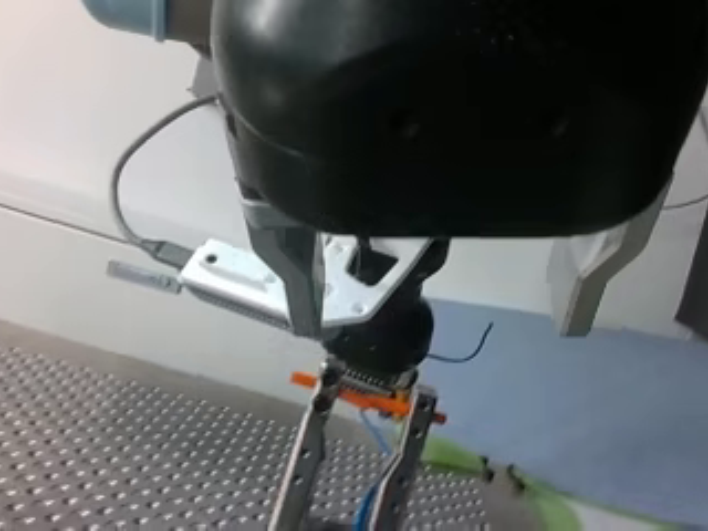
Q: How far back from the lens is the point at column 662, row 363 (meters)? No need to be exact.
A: 0.99m
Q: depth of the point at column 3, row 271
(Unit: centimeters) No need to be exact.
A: 110cm
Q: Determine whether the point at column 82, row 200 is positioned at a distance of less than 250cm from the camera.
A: yes
